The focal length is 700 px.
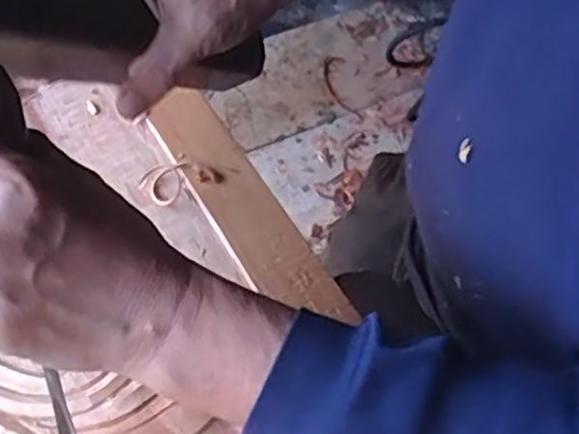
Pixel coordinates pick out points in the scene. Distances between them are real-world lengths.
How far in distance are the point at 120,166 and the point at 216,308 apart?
18.7 centimetres

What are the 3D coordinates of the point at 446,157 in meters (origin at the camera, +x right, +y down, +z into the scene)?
(0.080, -0.031, 0.397)

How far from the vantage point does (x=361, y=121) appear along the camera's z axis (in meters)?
1.724

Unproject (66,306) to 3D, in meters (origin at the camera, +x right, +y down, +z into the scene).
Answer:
(-0.094, 0.037, 0.279)

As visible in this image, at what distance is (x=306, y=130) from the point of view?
170.0 centimetres

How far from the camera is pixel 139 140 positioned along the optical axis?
18.40 inches

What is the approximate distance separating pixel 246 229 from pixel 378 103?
136.3 cm

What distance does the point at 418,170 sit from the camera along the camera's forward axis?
0.431 meters

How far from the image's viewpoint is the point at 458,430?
0.296 metres

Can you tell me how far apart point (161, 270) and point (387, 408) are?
0.359ft

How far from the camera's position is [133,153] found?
461 millimetres

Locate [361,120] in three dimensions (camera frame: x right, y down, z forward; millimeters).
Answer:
(157, -228, 1724)

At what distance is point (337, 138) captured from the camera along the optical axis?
1.690 metres

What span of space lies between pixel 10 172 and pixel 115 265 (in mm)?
58

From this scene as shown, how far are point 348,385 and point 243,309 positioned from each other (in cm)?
5.5

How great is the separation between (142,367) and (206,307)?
4.0 cm

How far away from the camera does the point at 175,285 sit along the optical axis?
0.986 feet

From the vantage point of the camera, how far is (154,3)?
381 mm
